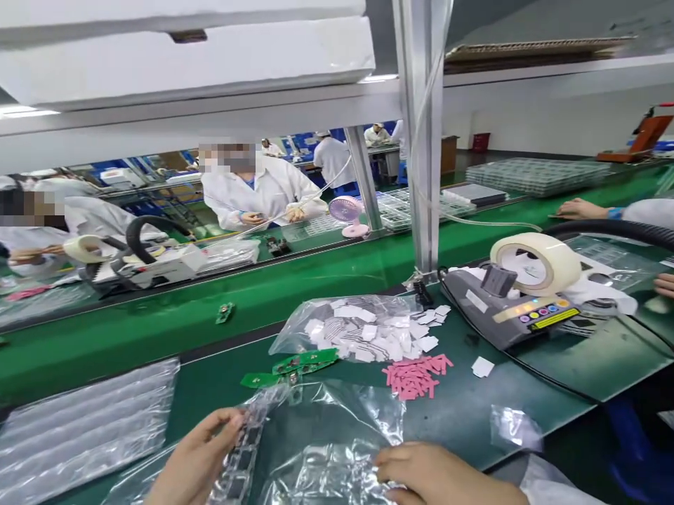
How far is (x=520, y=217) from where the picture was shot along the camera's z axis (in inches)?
38.15

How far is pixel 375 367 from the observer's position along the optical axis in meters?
0.39

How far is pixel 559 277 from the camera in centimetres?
23.8

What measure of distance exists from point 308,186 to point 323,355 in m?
1.05

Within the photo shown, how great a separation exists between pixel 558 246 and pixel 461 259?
1.37 metres

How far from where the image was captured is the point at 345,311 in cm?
48.6

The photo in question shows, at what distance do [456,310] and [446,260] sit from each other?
4.124 feet

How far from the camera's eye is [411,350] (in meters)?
0.38

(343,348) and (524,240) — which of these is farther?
(343,348)

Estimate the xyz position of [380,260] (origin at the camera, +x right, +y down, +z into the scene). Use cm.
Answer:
(17.6, 4.4, 87.8)

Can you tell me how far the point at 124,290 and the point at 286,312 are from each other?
59.3 centimetres

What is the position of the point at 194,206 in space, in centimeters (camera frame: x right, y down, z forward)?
(-253.2, -111.4, 470.8)

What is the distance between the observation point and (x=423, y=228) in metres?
0.41

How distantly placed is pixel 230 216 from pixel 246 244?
31.7cm

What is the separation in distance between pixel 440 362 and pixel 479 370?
6.3 centimetres

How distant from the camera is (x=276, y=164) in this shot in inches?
43.39

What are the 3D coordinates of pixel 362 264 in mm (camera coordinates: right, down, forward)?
(105, 65, 898)

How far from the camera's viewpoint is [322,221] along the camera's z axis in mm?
1100

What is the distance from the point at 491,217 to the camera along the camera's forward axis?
106.3 centimetres
